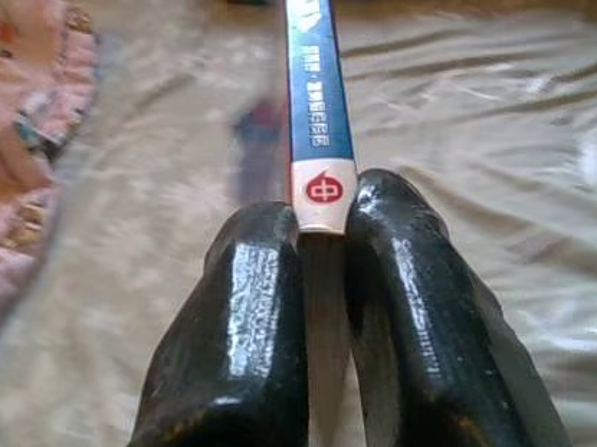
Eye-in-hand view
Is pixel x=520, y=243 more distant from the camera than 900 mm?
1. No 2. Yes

1.

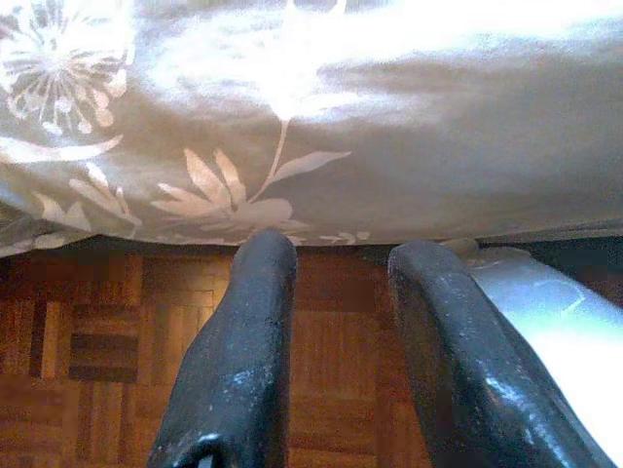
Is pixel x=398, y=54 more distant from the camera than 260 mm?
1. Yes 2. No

2.

